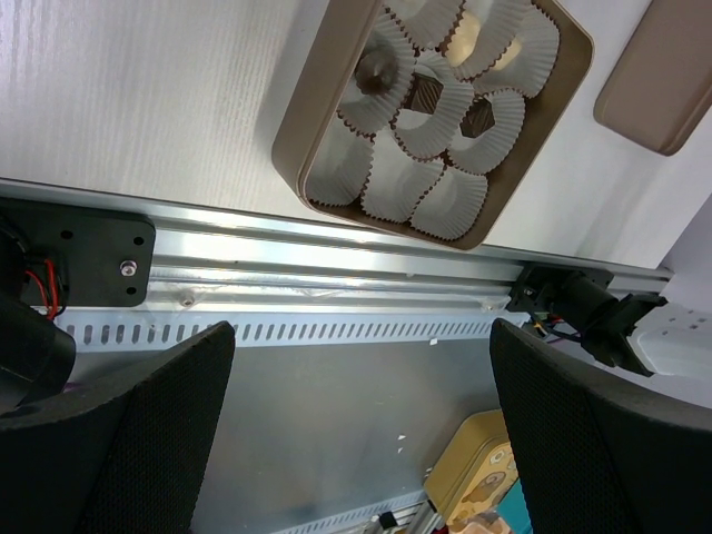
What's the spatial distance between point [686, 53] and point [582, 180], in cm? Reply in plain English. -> Taking depth into account, point [686, 53] and point [582, 180] are 15.8 cm apart.
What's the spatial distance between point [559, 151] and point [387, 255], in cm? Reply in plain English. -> Taking depth into account, point [559, 151] and point [387, 255] are 21.0 cm apart.
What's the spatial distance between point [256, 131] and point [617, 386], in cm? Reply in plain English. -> Taking depth into account, point [256, 131] and point [617, 386] are 26.9 cm apart.
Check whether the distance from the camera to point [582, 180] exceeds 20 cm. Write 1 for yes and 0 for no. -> 1
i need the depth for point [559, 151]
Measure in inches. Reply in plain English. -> The estimated depth of point [559, 151] from the camera is 17.5 in.
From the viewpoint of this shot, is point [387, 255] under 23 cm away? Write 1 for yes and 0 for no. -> 0
